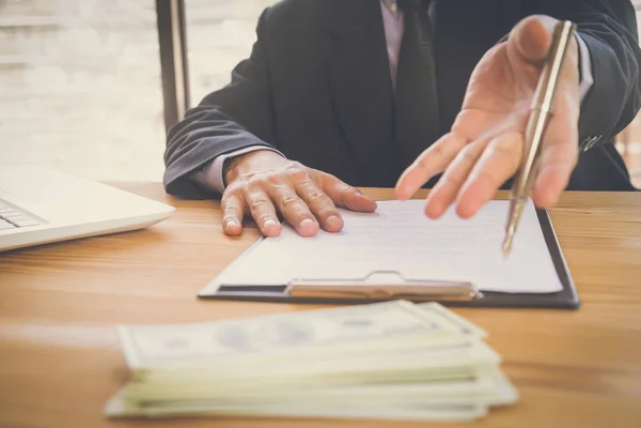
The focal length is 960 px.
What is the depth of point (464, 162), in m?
0.573
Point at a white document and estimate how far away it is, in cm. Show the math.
Pixel: (406, 251)
Opposite edges: (217, 277), (547, 248)
Span in the image = √((547 − 217)² + (277 − 248)²) = 331 px
Physical span ≈ 20.9 cm
Distance from the camera = focal length × physical span ÷ span in the image = 960 × 20.9 ÷ 331 = 60.6 cm
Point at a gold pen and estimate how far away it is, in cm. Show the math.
Pixel: (537, 128)
Opposite edges: (505, 255), (565, 21)
Span in the image = √((565 − 505)² + (255 − 21)²) = 242 px
Physical span ≈ 13.7 cm
Distance from the camera = focal length × physical span ÷ span in the image = 960 × 13.7 ÷ 242 = 54.3 cm
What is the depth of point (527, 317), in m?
0.506
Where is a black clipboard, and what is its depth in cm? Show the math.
Pixel: (441, 289)
Opposite edges: (198, 295), (573, 283)
Span in the image = √((573 − 198)² + (295 − 283)²) = 375 px
Physical span ≈ 20.5 cm
Distance from the camera = focal length × physical span ÷ span in the image = 960 × 20.5 ÷ 375 = 52.5 cm
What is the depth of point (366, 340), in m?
0.438
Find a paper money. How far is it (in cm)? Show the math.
Pixel: (317, 365)
Opposite edges: (131, 368), (500, 362)
Span in the image = √((500 − 131)² + (368 − 362)²) = 369 px
Physical span ≈ 16.2 cm
Distance from the camera = focal length × physical span ÷ span in the image = 960 × 16.2 ÷ 369 = 42.1 cm
